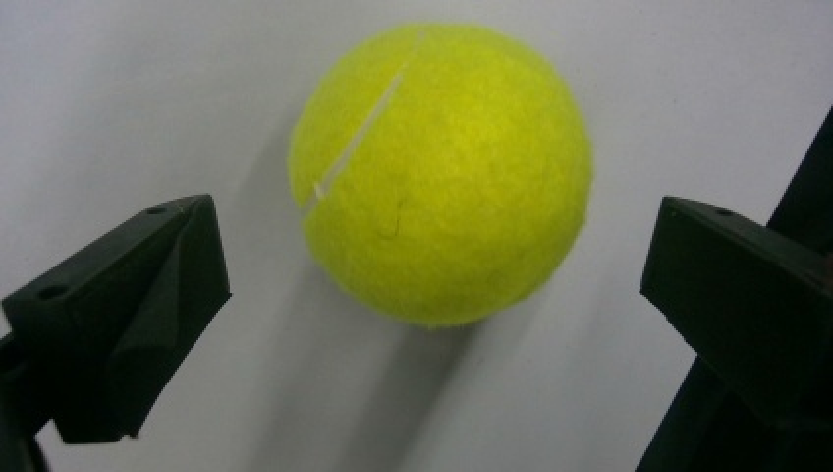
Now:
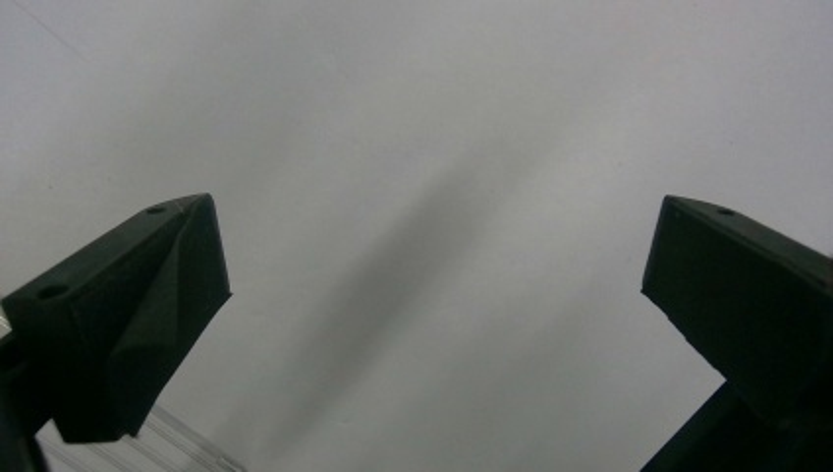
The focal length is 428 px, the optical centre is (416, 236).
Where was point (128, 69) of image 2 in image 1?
out of view
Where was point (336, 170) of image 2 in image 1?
hidden
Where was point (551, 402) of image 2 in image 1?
out of view
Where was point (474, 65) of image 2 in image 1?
[226, 185]
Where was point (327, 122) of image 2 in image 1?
hidden
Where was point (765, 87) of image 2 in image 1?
[589, 114]
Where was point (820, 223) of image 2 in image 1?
hidden
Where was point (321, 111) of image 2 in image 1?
hidden
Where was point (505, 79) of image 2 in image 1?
[270, 190]
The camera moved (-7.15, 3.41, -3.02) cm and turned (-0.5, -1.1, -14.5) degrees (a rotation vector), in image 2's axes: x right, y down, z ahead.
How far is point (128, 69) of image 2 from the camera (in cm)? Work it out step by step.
In image 1: out of view, so can't triangulate
Estimated depth ≈ 15.3 cm
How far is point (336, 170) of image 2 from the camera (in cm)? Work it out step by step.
In image 1: hidden, so can't triangulate
Estimated depth ≈ 16.2 cm
